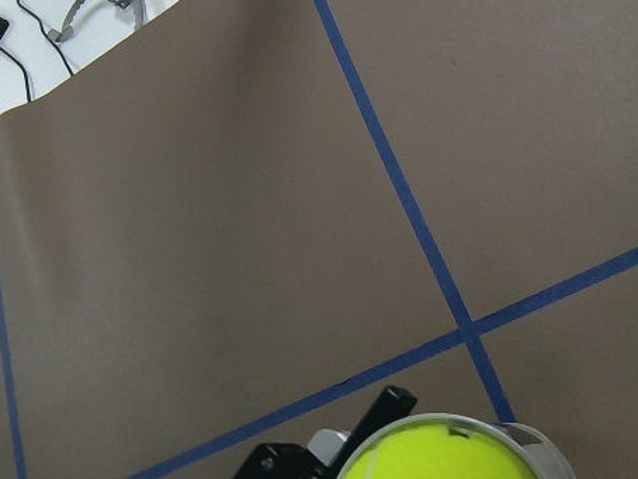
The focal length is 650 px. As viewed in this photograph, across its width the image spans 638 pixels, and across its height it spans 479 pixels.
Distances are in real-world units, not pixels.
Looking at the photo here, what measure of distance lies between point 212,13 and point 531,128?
0.319m

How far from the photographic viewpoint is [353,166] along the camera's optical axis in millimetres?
494

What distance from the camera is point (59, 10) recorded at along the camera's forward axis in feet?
2.907

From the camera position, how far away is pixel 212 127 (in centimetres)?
56.6

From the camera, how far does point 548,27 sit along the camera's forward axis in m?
0.453

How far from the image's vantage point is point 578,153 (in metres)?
0.421

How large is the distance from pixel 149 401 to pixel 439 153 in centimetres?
29.8

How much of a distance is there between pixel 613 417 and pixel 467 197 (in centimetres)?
16.9

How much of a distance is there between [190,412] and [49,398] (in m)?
0.150

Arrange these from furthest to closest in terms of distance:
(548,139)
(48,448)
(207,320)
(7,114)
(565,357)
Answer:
1. (7,114)
2. (48,448)
3. (207,320)
4. (548,139)
5. (565,357)

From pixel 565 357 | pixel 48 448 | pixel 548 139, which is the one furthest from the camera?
pixel 48 448

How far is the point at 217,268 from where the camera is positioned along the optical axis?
0.525m

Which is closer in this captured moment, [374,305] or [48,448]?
[374,305]

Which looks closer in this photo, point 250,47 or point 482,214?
point 482,214

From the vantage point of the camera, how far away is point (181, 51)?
605 millimetres

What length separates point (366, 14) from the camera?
524 millimetres

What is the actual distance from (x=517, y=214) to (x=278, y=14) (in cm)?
27.9

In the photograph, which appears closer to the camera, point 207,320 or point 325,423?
point 325,423

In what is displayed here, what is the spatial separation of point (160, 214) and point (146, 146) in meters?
0.070

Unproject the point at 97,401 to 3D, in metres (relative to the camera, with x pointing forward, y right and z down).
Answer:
(0.544, -0.184, 0.135)

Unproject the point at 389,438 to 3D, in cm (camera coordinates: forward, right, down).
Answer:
(18.9, 2.1, 5.9)

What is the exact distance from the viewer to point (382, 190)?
18.80 inches

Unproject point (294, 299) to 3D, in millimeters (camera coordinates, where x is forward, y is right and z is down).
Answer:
(487, -18, 45)
